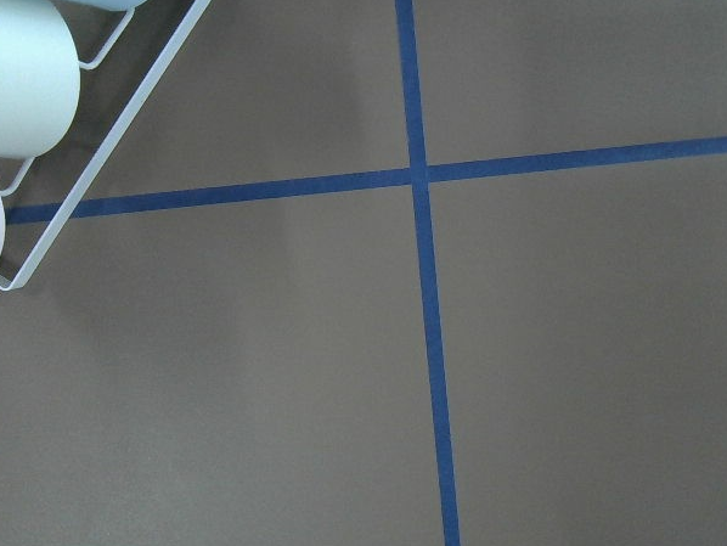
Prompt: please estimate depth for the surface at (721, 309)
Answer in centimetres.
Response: ~34.4 centimetres

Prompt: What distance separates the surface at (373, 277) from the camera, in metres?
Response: ~0.343 metres

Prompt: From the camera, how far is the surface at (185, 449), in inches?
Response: ~14.0 inches

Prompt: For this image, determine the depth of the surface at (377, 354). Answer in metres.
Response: ~0.348 metres

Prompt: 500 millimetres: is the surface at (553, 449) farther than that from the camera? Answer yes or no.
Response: No

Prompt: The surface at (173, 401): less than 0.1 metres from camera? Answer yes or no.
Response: No

